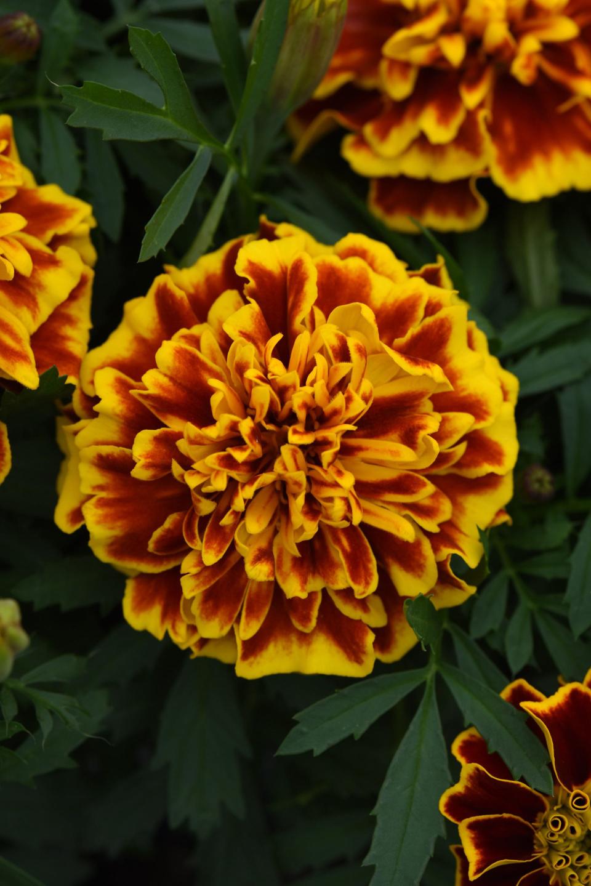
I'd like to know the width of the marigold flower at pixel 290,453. Close to 5.2 centimetres.
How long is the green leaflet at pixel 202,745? Around 2.3 centimetres, longest side.
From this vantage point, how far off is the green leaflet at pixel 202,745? About 20.5 centimetres.
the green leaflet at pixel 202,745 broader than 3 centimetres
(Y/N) N
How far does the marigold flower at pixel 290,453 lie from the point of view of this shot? About 17.0 centimetres.
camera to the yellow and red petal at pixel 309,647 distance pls Looks like 17.6 centimetres.
